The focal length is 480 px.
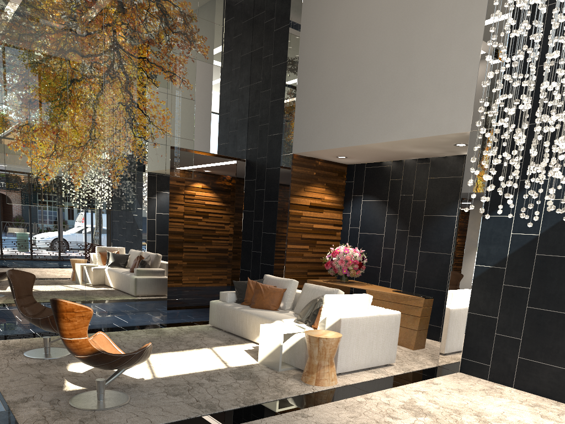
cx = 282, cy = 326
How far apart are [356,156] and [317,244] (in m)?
1.66

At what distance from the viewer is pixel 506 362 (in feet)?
17.4

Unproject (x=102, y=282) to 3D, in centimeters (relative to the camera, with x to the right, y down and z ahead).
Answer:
(-292, -71, 772)

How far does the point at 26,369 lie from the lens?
15.6 ft

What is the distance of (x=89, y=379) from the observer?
181 inches

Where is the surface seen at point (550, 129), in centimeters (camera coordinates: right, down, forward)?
(199, -146, 353)

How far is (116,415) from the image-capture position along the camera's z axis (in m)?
3.79

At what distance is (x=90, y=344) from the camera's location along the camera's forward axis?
3683 mm

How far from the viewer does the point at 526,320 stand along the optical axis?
5.11 m

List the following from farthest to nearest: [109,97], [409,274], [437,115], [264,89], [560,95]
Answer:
[264,89]
[409,274]
[109,97]
[437,115]
[560,95]

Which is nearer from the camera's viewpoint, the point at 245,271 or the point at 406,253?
the point at 406,253

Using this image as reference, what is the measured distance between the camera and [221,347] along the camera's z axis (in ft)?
20.2

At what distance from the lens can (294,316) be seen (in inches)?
251

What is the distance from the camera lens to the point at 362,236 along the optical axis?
28.0 ft

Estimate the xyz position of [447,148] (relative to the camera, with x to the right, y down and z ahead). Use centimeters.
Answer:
(226, -244, 653)

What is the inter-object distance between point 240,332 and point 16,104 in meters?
3.93

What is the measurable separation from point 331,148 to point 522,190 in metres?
3.05

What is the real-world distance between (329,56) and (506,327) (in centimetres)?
476

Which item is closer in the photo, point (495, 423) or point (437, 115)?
point (495, 423)

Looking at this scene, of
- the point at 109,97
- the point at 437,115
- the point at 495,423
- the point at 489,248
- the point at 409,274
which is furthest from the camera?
the point at 409,274

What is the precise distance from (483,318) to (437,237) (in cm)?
225

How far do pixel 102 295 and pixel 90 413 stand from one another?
4376 mm

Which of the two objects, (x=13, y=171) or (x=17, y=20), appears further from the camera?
(x=13, y=171)
